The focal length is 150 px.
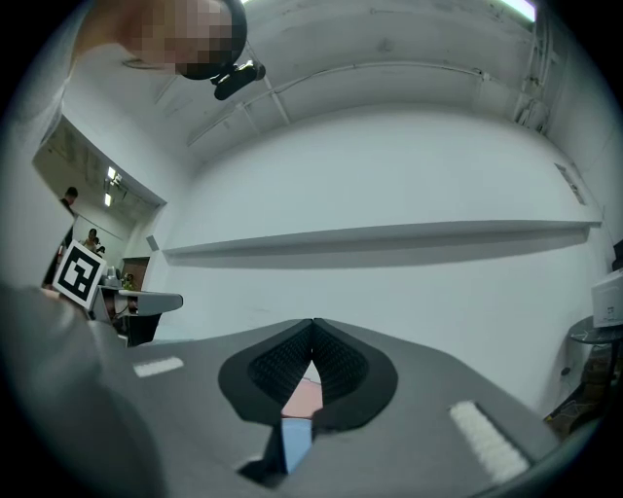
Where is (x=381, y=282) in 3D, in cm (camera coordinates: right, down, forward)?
(33.3, 18.2, 67.4)

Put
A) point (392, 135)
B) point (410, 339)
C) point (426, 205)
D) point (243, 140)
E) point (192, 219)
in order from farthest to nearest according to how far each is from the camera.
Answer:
point (243, 140) → point (192, 219) → point (392, 135) → point (426, 205) → point (410, 339)

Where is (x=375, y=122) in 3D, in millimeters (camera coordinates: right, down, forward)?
(536, -1079, 994)

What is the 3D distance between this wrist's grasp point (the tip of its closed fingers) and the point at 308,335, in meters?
0.016

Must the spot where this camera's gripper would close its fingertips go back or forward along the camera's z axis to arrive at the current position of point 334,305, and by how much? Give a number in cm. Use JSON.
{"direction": "forward", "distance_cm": 59.3}

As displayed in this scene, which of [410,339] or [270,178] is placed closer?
[410,339]

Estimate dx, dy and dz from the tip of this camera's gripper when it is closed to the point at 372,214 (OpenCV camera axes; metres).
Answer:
(0.285, -0.202, 0.552)

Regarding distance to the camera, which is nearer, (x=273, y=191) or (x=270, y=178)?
(x=273, y=191)

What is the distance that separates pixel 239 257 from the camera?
1036 mm

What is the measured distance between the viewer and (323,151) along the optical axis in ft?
3.256

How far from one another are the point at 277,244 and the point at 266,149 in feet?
3.646

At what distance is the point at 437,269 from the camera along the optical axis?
0.600 metres

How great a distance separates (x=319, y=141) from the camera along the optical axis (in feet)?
3.519

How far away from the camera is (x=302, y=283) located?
2.630 ft

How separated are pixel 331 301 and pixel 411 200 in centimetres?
63.8

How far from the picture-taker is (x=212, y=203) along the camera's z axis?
1.221 meters

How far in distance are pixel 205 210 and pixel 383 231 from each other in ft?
4.972

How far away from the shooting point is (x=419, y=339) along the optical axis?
19.95 inches

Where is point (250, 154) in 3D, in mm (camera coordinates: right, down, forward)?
(-703, -1026, 1408)

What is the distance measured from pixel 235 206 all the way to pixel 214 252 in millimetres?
469

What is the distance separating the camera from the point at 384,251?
730 mm

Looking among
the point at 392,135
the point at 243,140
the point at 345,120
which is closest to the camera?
the point at 392,135

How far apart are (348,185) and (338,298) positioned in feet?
2.011

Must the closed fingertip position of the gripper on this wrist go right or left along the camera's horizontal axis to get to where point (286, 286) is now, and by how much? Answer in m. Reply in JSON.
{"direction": "left", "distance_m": 0.149}

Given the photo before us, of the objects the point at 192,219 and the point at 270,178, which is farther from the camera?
the point at 192,219

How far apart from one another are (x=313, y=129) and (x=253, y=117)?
34.71 inches

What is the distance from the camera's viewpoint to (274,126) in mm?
1517
